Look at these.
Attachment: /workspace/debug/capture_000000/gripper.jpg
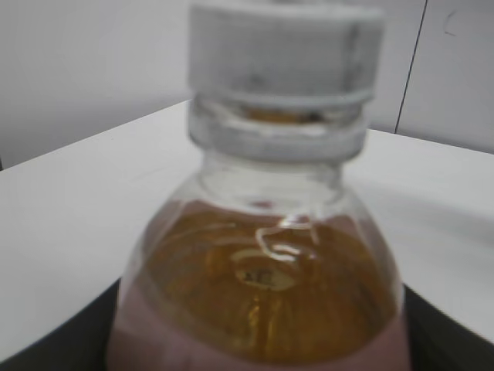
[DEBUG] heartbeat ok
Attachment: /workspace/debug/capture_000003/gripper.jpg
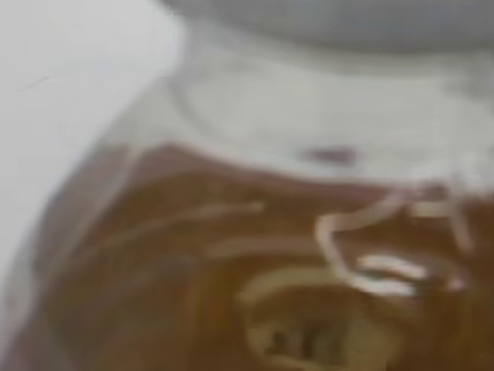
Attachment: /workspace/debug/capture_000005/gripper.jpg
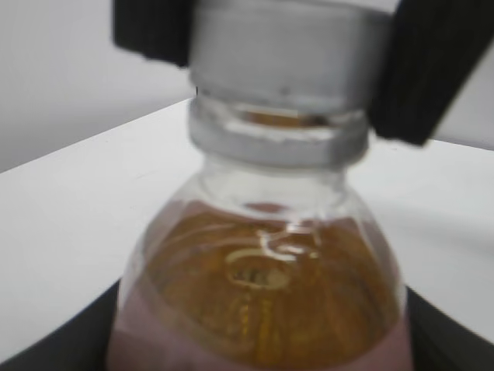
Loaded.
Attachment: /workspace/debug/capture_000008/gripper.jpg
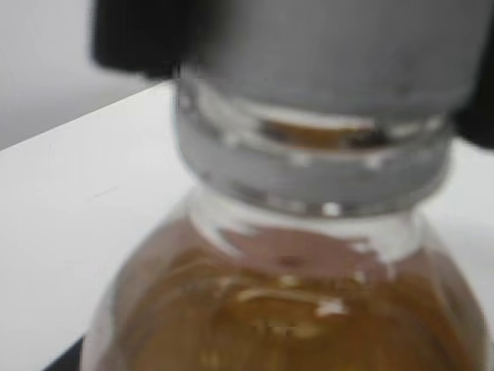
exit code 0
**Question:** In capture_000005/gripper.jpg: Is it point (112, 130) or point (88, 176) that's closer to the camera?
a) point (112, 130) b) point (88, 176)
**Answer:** b

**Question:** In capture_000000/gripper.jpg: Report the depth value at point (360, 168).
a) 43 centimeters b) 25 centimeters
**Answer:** a

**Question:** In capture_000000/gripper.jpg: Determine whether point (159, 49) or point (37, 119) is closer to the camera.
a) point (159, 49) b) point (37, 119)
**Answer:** b

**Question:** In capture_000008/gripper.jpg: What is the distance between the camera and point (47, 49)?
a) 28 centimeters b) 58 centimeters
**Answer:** b

